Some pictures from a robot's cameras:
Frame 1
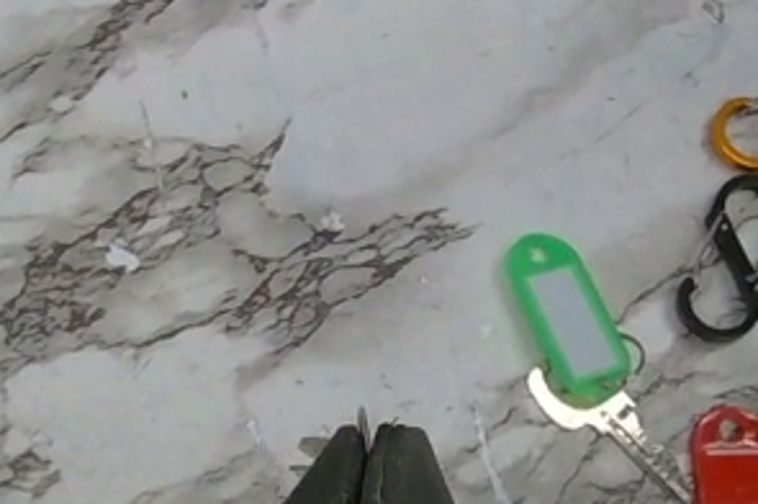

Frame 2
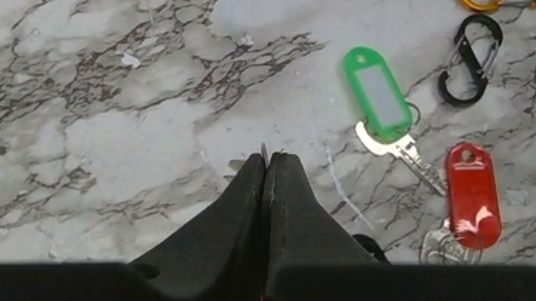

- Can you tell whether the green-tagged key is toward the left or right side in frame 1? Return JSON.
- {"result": "right"}
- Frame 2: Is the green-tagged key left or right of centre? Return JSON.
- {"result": "right"}
